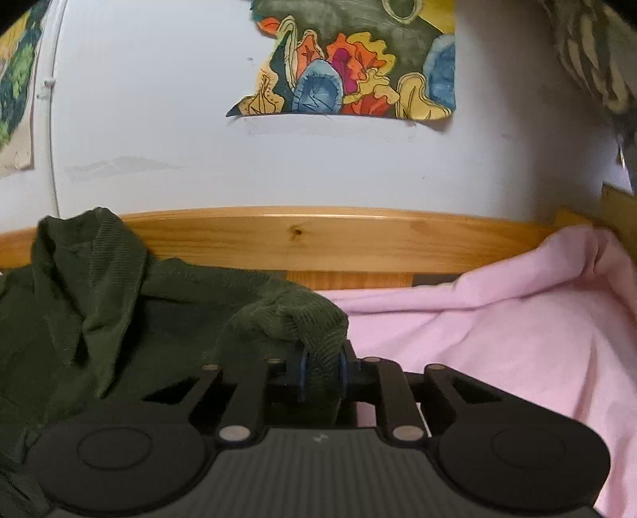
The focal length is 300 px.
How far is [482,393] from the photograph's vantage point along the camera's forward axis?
7.2 cm

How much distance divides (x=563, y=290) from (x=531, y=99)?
24.6 centimetres

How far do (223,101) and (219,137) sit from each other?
0.043 meters

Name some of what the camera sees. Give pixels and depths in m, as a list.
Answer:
- pink sheet (498, 339): 0.189 m

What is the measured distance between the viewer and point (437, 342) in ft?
0.696

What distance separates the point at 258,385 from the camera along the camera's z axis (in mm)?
77

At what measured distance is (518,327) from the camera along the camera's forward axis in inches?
7.41

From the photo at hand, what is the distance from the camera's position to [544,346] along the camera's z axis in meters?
0.164

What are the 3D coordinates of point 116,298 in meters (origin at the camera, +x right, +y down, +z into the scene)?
(-0.181, 0.018, 0.209)

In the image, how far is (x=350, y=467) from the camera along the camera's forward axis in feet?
0.152

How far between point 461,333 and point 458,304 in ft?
0.105

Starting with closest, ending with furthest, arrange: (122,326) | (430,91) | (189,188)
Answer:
(122,326) < (430,91) < (189,188)

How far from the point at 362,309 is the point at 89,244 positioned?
27.8 cm

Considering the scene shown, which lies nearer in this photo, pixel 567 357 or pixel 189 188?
pixel 567 357

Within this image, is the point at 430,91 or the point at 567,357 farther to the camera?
the point at 430,91

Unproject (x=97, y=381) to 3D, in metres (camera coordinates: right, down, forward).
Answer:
(-0.199, 0.091, 0.189)

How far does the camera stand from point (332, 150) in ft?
0.980

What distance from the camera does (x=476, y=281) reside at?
0.237 meters
